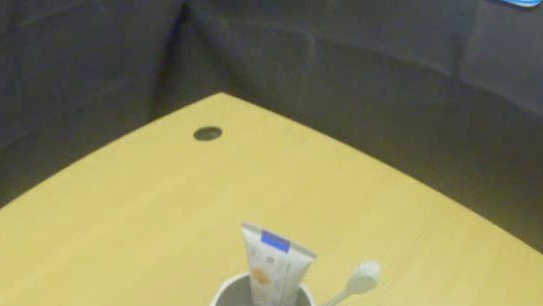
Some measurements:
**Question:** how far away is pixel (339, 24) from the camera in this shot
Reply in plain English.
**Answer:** Roughly 49.6 centimetres.

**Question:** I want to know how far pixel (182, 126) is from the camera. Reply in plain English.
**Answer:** I'd estimate 53.4 centimetres.

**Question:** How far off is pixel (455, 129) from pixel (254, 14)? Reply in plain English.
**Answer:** 46.7 centimetres or so.

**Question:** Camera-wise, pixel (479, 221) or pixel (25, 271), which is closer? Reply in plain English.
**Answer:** Closer: pixel (25, 271)

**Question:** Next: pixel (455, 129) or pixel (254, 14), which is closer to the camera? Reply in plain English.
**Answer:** Closer: pixel (455, 129)

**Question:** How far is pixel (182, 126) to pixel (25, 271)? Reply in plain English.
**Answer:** Roughly 34.3 centimetres.

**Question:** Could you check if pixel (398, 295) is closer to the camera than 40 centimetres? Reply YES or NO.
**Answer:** YES

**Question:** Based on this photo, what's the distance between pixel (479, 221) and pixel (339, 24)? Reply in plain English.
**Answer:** ~39.5 centimetres

